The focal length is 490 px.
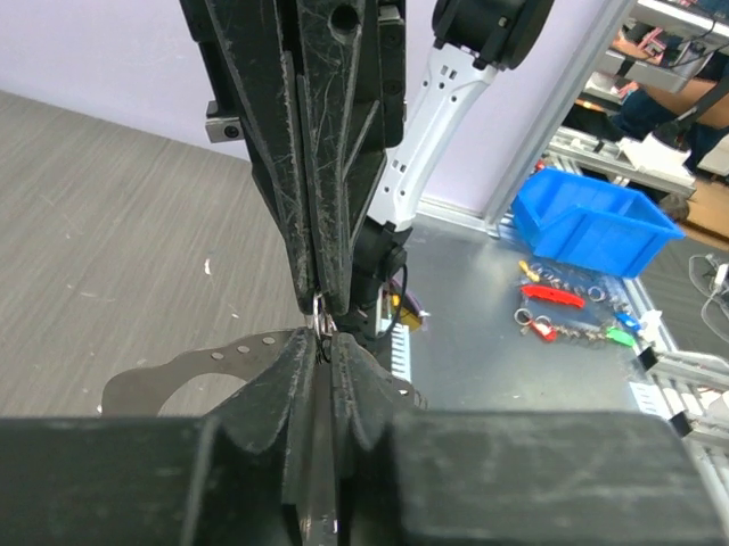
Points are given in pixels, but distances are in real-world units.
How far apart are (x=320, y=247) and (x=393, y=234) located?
0.43m

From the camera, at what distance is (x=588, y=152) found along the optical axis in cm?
133.1

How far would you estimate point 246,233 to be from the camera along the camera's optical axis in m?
0.71

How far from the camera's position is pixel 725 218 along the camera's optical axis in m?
3.79

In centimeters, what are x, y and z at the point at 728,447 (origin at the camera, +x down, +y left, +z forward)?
(23.4, -48.4, 68.8)

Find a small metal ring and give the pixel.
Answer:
(321, 328)

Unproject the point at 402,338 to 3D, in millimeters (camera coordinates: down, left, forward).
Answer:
(87, -49, 659)

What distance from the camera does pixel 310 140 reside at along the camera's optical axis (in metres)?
0.14

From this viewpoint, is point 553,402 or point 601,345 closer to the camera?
point 553,402

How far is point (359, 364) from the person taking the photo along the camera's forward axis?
0.362ft

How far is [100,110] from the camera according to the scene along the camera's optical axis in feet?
2.69

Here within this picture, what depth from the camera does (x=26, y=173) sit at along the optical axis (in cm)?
66.1

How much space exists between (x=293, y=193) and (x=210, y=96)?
30.24 inches

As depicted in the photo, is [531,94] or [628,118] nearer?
[531,94]

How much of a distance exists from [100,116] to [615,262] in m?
0.94

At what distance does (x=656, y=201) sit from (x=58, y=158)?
1.50 m

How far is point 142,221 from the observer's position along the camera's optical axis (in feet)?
2.18

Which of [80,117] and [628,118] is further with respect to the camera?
[628,118]
